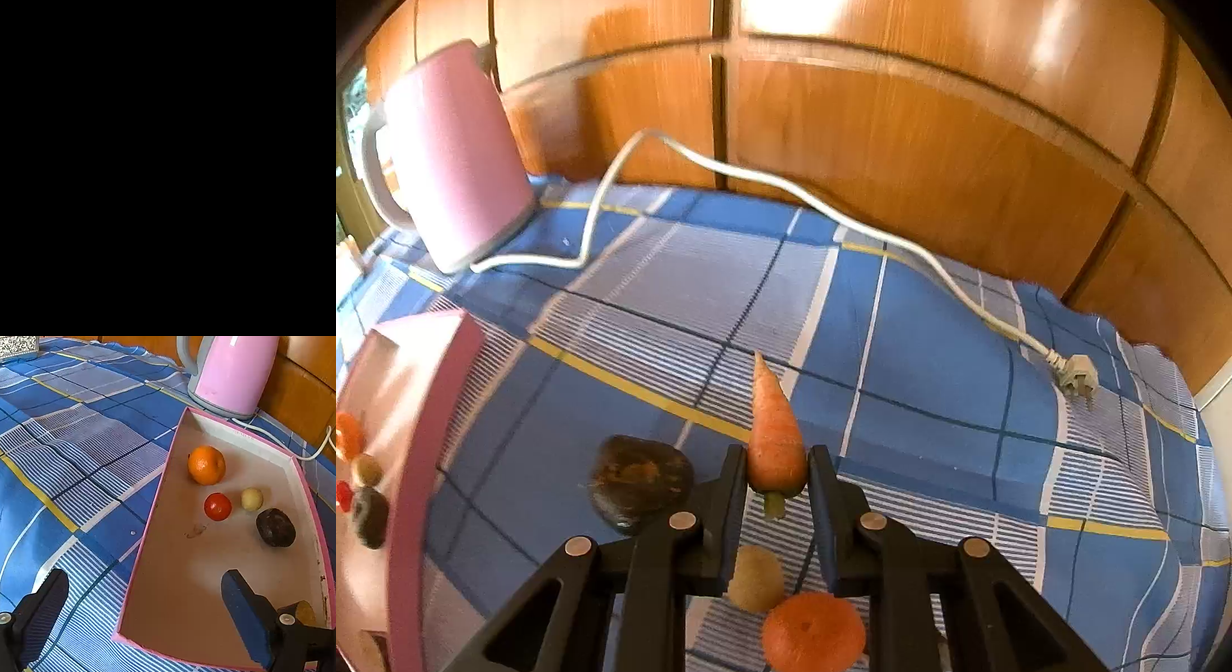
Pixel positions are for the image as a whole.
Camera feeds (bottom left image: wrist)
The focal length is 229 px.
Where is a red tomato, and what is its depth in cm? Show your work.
Position in the image: (218, 507)
Edges: (207, 517), (227, 497)
Apparent span = sqrt((227 - 207)^2 + (517 - 497)^2) = 28 px
Actual span: about 2.5 cm
Distance from the camera = focal length * actual span / apparent span = 229 * 2.5 / 28 = 20.4 cm
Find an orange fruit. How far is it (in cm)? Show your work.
Position in the image: (206, 465)
Edges: (206, 444), (206, 485)
Apparent span = 485 - 444 = 41 px
Actual span: about 4.2 cm
Distance from the camera = focal length * actual span / apparent span = 229 * 4.2 / 41 = 23.5 cm
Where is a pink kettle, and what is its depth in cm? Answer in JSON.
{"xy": [235, 353], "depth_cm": 29.4}
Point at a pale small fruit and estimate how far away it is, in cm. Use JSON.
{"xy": [252, 499], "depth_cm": 21.4}
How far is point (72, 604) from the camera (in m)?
0.152
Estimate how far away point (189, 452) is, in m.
0.268
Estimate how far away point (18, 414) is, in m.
0.259
